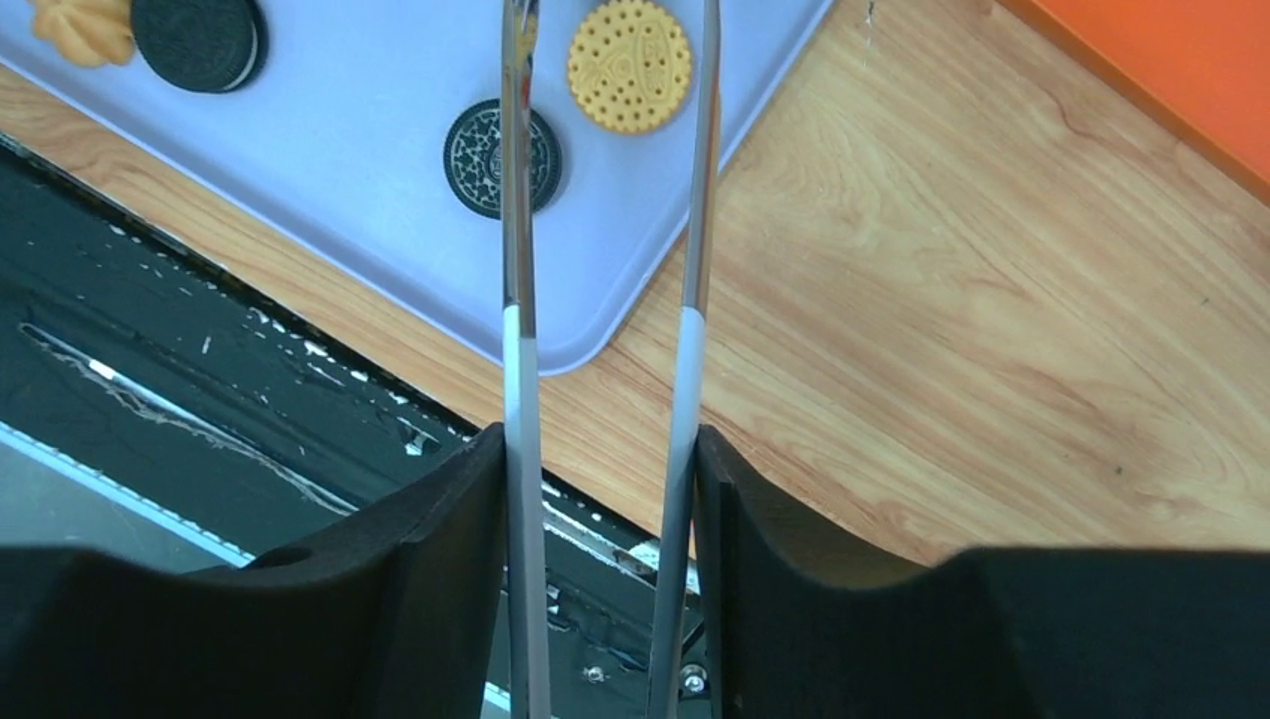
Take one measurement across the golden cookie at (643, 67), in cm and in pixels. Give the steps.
Real size ≈ 4.7 cm
Endpoints: (566, 67), (691, 67)
Size in the image = 691 - 566 = 125 px
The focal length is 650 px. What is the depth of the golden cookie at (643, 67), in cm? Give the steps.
Distance = focal length × real size / size in the image = 650 × 4.7 / 125 = 24.4 cm
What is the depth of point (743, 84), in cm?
25.1
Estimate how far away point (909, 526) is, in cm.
30.7
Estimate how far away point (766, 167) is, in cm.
26.3
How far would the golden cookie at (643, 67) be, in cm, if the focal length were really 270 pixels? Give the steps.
Distance = focal length × real size / size in the image = 270 × 4.7 / 125 = 10.2 cm
